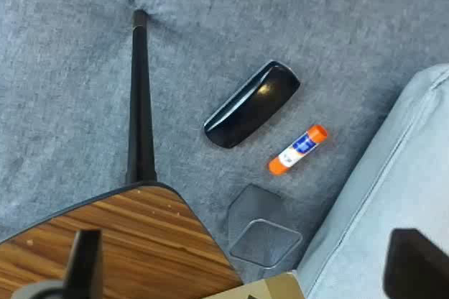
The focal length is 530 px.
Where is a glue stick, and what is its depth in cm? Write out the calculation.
Position in the image: (281, 163)
Endpoints: (270, 171), (323, 128)
Span in the image = sqrt((323 - 270)^2 + (171 - 128)^2) = 68 px
Physical span ≈ 10.7 cm
Depth = focal length * physical span / span in the image = 530 * 10.7 / 68 = 83.4 cm
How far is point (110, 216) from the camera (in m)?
0.323
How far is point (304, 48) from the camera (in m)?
0.784
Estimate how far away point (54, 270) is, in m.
0.341
